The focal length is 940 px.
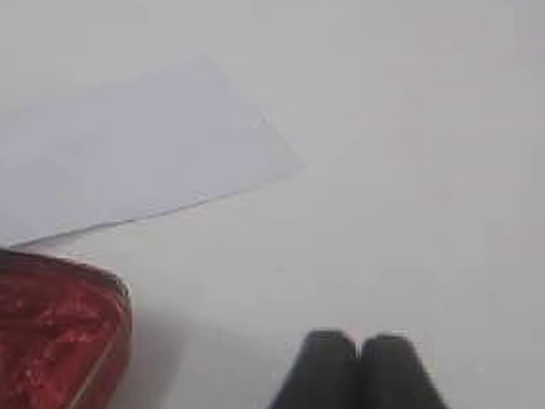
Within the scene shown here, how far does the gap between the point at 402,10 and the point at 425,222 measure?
7.51 inches

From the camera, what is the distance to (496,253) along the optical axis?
37.5cm

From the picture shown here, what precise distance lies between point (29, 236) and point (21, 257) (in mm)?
44

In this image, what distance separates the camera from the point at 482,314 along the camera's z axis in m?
0.348

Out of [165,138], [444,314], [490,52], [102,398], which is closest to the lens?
[102,398]

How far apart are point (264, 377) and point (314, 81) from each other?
0.637 feet

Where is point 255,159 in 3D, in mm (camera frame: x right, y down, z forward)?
(-8, -20, 423)

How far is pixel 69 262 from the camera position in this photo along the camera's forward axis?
1.085 feet

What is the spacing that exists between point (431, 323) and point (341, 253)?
0.163ft

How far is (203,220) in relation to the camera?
1.277ft

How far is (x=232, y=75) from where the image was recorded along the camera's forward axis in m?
0.479

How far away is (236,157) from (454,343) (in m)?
0.139

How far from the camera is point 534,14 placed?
1.753 ft

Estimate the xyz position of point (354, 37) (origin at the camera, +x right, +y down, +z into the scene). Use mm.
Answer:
(45, -92, 510)

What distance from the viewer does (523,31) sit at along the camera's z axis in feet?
1.699

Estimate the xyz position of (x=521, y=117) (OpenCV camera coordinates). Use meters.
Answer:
(0.121, -0.042, 0.450)

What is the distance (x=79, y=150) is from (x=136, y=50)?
91 mm

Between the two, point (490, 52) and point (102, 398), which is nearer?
point (102, 398)

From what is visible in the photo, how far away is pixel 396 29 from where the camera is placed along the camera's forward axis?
519 millimetres

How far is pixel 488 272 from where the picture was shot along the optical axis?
36.6 centimetres

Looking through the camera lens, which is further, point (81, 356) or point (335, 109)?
point (335, 109)

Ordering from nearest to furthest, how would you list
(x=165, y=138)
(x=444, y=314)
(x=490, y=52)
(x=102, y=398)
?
(x=102, y=398), (x=444, y=314), (x=165, y=138), (x=490, y=52)

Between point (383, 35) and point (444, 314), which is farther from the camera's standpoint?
point (383, 35)
